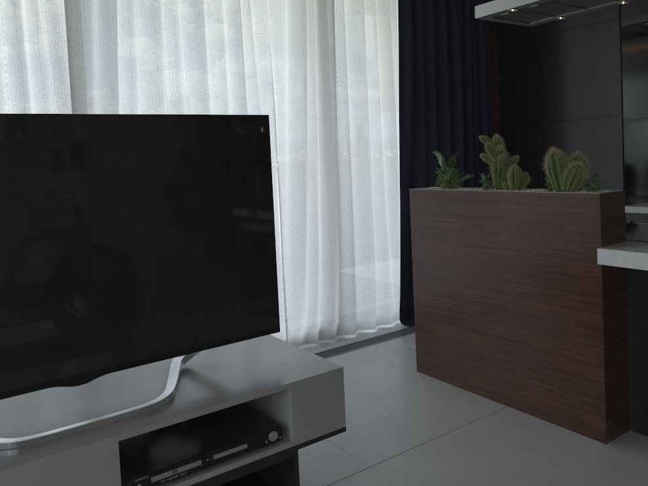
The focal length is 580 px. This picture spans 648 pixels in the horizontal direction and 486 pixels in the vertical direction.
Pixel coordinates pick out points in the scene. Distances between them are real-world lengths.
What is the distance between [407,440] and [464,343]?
2.05 feet

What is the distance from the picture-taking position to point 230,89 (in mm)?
3205

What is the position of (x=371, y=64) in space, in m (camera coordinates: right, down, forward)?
(0.31, -1.17, 3.74)

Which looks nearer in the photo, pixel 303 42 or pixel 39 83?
pixel 39 83

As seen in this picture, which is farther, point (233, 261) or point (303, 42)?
point (303, 42)

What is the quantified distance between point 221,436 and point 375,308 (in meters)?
2.30

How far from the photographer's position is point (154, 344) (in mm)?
1698

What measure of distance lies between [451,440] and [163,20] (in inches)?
95.2

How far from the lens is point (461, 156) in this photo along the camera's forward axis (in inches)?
163

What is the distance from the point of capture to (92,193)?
1556mm

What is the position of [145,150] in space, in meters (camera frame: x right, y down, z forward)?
(-0.50, -0.26, 1.63)

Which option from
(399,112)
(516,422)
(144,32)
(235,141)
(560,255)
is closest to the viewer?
(235,141)

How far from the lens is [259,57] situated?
327 cm

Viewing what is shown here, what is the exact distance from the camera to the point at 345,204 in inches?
146

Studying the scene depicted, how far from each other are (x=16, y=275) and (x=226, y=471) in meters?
0.75

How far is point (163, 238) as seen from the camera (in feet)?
5.51

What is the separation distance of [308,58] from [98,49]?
1229 millimetres

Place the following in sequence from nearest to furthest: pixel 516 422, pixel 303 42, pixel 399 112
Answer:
pixel 516 422
pixel 303 42
pixel 399 112

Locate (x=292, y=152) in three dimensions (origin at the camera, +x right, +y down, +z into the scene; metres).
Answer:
(-0.19, -0.54, 3.47)

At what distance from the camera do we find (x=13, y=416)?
1.60 meters

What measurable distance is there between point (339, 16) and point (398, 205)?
1.29 metres

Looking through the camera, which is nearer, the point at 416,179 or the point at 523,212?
the point at 523,212

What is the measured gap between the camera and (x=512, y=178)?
2.54m
